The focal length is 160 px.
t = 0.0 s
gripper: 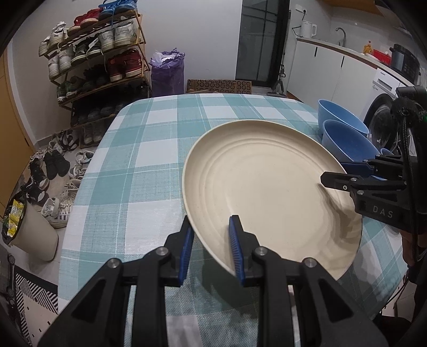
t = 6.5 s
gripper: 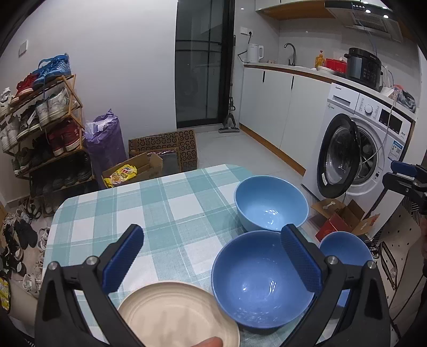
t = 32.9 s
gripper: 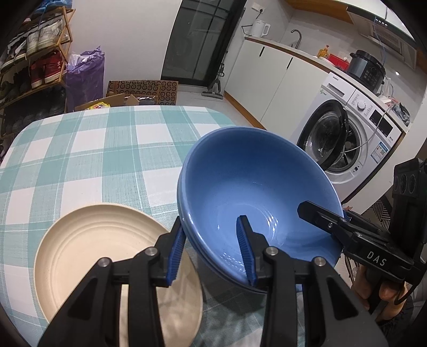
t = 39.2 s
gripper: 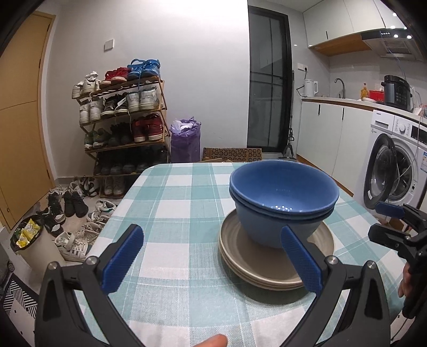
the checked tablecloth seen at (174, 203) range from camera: 14.9 inches
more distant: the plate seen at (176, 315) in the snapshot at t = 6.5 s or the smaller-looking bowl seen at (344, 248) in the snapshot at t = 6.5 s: the smaller-looking bowl
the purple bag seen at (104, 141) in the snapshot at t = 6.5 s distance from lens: 26.8 inches
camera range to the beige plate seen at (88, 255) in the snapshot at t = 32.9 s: 5.5 inches
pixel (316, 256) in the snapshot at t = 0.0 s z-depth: 4.5 inches
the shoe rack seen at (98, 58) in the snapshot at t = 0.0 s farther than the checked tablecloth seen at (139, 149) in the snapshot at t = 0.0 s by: 13.9 inches
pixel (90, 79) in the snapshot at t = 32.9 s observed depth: 20.8 inches
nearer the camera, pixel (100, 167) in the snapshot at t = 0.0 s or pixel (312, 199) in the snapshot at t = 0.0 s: pixel (312, 199) in the snapshot at t = 0.0 s
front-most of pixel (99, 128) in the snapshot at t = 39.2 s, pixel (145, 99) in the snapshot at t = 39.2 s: pixel (145, 99) in the snapshot at t = 39.2 s
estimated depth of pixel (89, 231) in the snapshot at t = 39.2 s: 25.6 inches
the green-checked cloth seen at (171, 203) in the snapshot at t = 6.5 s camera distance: 16.7 inches
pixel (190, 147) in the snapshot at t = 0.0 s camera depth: 11.7 inches
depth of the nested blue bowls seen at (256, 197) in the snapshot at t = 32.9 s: 7.8 inches
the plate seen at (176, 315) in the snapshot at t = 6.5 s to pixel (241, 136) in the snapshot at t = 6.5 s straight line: 75.8 inches
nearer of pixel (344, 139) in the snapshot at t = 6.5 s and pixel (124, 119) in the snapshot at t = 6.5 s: pixel (344, 139) in the snapshot at t = 6.5 s
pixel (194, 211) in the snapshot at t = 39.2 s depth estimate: 13.9 inches
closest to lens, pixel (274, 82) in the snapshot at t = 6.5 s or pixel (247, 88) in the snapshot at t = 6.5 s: pixel (274, 82) in the snapshot at t = 6.5 s
